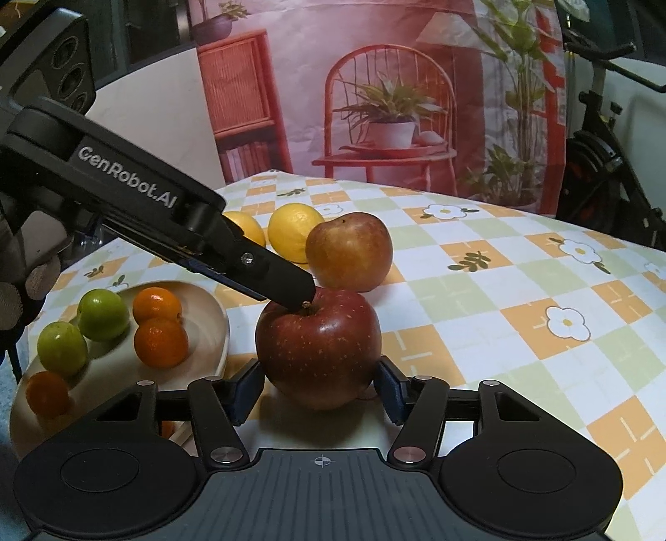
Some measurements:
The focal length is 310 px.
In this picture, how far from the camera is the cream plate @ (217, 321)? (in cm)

20.4 cm

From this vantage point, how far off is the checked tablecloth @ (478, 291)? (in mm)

224 mm

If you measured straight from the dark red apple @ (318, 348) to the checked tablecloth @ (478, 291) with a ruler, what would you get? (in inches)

6.6 in

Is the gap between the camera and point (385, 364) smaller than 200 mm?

Yes

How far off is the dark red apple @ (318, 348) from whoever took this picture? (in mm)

115 mm

